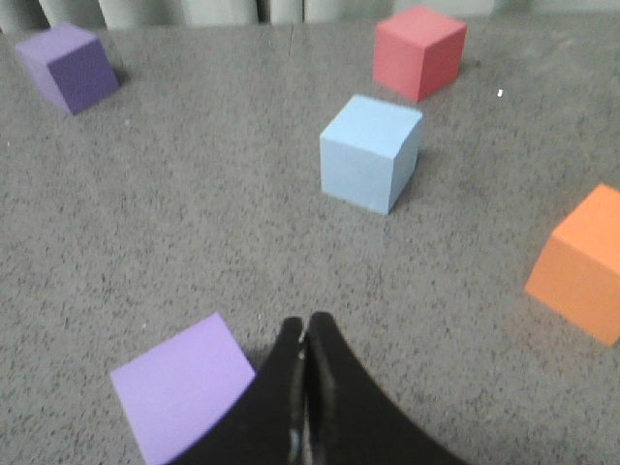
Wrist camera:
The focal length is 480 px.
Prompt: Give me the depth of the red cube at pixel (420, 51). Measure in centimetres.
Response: 43.6 cm.

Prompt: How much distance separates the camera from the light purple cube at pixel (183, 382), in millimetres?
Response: 237 mm.

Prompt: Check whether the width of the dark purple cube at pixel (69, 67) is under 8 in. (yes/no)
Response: Yes.

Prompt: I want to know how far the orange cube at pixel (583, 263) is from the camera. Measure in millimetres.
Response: 276 mm.

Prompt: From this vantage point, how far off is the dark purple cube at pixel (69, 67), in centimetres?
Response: 46.5 cm.

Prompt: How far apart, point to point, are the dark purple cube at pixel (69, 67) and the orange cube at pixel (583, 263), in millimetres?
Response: 466 mm.

